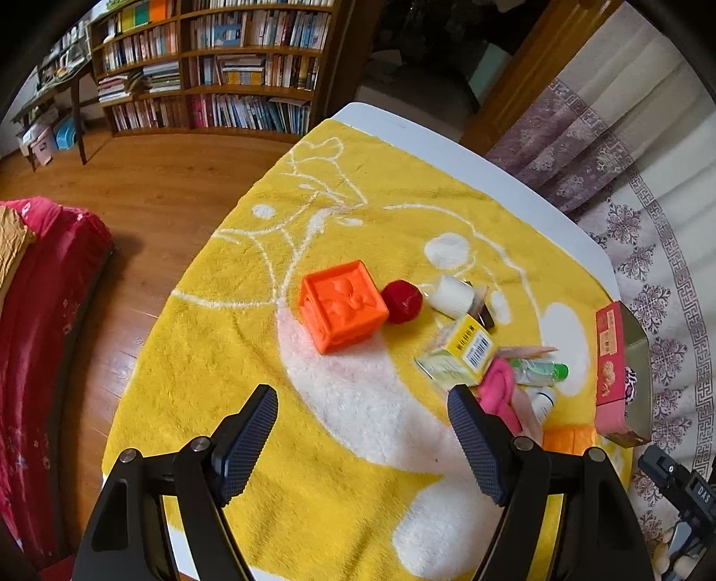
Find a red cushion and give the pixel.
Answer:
(40, 313)

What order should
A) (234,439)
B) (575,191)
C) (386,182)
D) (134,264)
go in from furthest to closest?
(134,264) > (575,191) > (386,182) > (234,439)

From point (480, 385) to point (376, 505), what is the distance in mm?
140

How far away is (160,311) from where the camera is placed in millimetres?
829

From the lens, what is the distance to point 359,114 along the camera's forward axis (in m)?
0.431

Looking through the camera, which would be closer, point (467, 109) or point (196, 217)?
point (196, 217)

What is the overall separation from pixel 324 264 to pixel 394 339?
10.1 cm

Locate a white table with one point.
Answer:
(448,148)

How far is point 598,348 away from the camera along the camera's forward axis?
13.76 inches

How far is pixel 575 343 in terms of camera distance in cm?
33.7

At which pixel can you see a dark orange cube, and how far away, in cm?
(343, 306), 20.3 cm

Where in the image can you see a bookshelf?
(215, 67)

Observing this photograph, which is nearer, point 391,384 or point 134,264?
point 391,384

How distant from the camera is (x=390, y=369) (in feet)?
0.805

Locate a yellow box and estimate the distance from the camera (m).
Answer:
(466, 355), 0.211 m

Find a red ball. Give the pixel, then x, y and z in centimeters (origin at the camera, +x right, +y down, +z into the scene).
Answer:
[403, 302], at (3.6, -1.1, 23.8)

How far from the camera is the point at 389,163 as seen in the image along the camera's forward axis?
1.224 ft

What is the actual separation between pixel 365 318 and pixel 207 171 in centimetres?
137.0

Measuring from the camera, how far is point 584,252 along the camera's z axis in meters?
0.471

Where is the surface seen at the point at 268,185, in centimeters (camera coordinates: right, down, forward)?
(-11.4, -15.7, 29.5)

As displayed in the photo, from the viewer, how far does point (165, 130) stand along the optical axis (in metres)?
1.094

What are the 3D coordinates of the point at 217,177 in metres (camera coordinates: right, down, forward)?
(-0.702, -0.666, 1.083)

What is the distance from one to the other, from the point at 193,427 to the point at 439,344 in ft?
0.711
